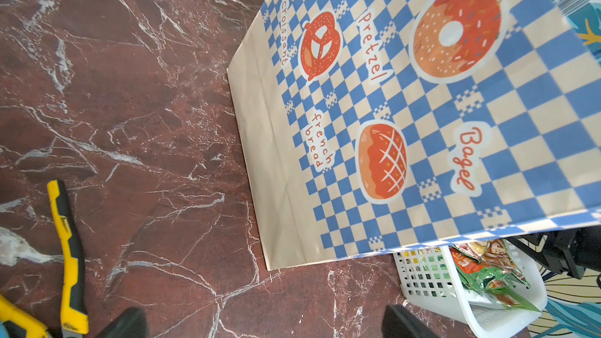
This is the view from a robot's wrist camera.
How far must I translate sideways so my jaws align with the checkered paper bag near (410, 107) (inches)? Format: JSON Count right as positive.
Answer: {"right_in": 3.7}
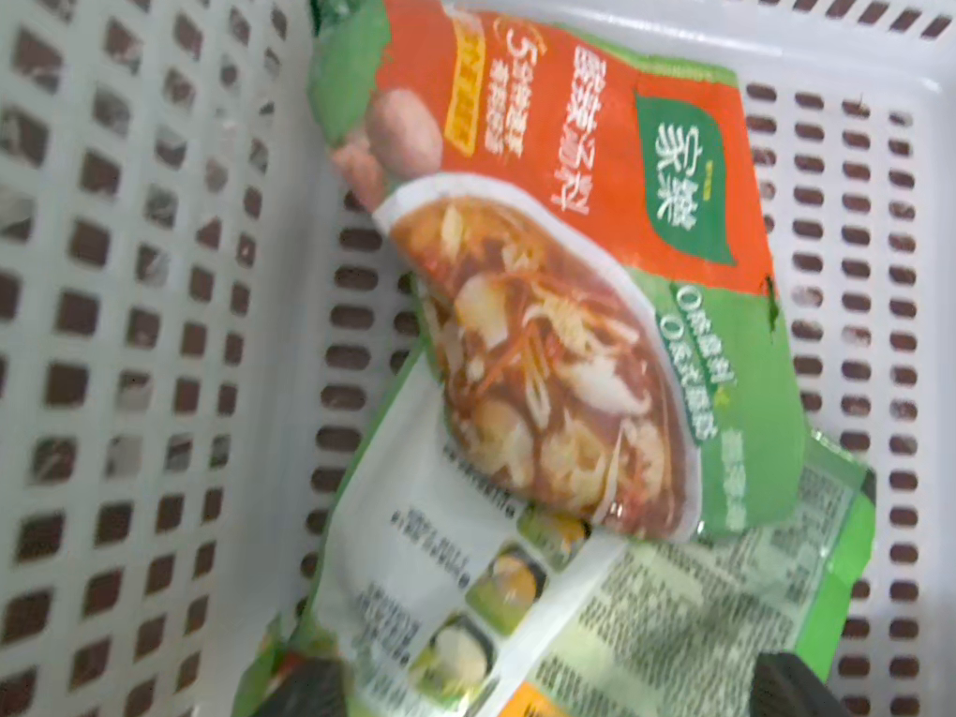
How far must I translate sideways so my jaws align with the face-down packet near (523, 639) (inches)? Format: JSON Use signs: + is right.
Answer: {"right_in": -0.2}
